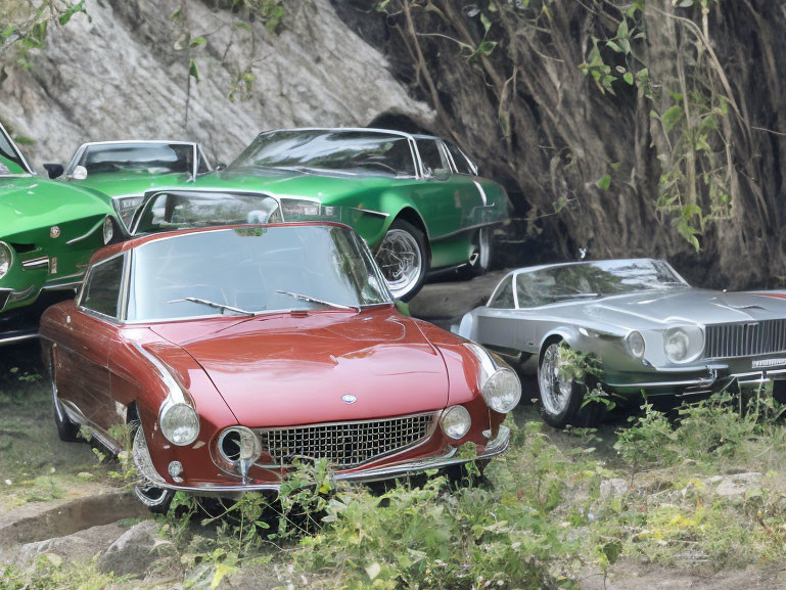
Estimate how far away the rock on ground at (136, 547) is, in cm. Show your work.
Edge pixels: (103, 572), (155, 521)
Real span ≈ 30.2 cm
Apparent span = √((155 - 103)² + (572 - 521)²) = 73 px
Focal length ≈ 2190 px
Depth = focal length × real span / apparent span = 2190 × 30.2 / 73 = 906.0 cm
